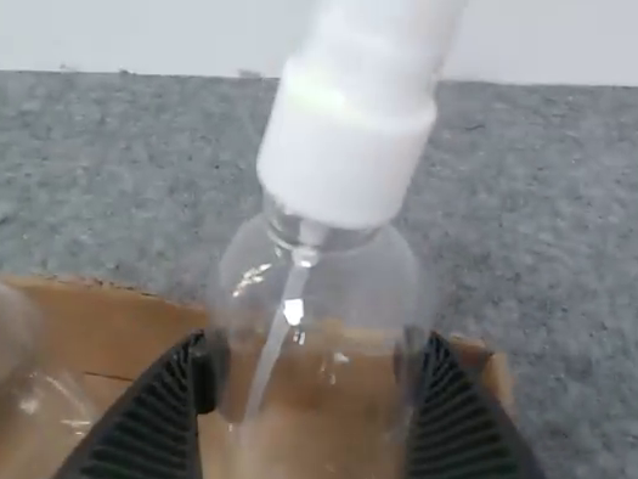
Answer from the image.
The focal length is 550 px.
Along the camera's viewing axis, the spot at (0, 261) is 22.9 centimetres out.
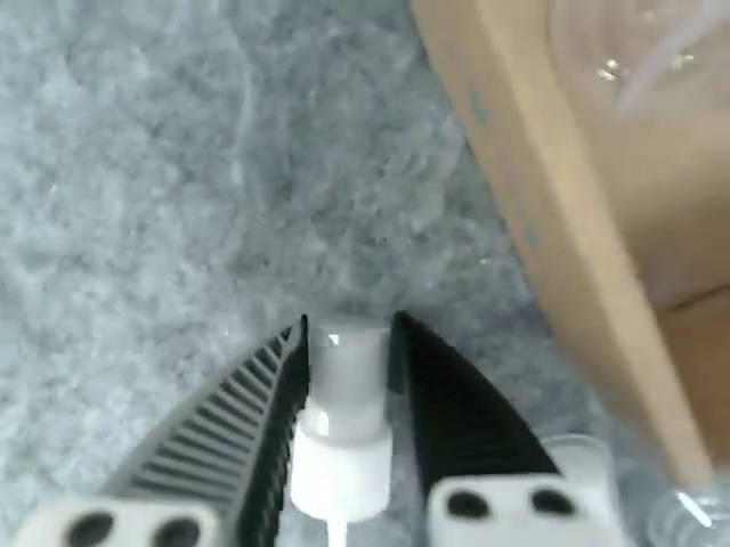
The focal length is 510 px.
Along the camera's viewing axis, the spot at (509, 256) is 12.8 centimetres out.
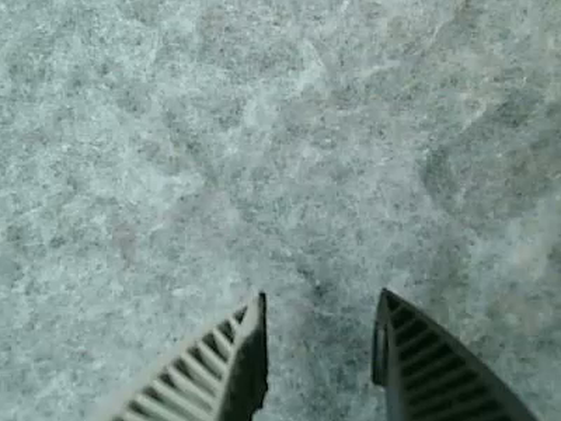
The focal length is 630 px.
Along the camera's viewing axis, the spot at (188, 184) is 16.2 centimetres out.
